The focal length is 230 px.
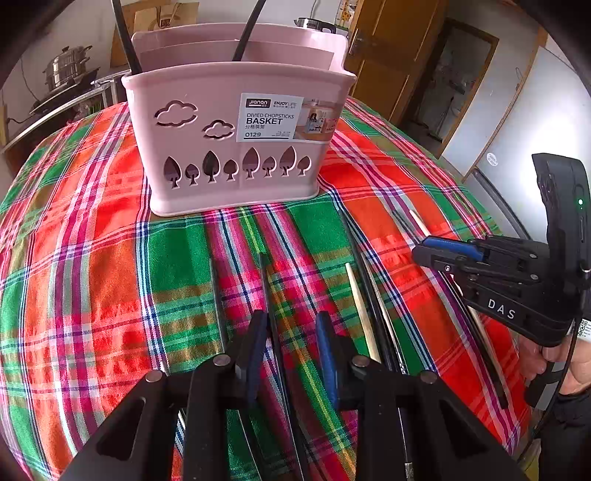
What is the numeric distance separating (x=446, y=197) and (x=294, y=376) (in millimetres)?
295

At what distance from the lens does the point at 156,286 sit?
121mm

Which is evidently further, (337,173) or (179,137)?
(337,173)

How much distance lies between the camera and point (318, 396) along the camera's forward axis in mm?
107

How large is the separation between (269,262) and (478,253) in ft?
0.551

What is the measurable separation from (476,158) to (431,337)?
112.27 inches

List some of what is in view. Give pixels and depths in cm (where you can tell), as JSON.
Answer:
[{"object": "plaid cloth", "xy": [92, 259]}, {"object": "pale wooden chopstick", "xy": [357, 296], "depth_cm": 14.4}, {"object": "black chopstick", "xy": [264, 281], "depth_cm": 13.9}, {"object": "pink basket", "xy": [236, 148], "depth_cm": 13.3}]

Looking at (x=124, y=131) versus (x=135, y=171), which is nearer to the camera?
(x=135, y=171)

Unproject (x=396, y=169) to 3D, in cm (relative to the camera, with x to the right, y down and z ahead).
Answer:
(13.4, -11.5, 25.5)

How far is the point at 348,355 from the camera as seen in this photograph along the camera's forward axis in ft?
0.271

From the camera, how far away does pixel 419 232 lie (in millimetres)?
197

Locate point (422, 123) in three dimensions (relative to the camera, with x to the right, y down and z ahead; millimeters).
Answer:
(2001, -2089, 2621)

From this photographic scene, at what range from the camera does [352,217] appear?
0.187 metres

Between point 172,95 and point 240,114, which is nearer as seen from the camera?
point 172,95

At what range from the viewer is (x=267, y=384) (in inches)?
4.21

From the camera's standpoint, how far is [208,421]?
0.160ft

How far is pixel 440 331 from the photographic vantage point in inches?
5.64

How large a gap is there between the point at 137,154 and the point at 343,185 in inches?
8.70
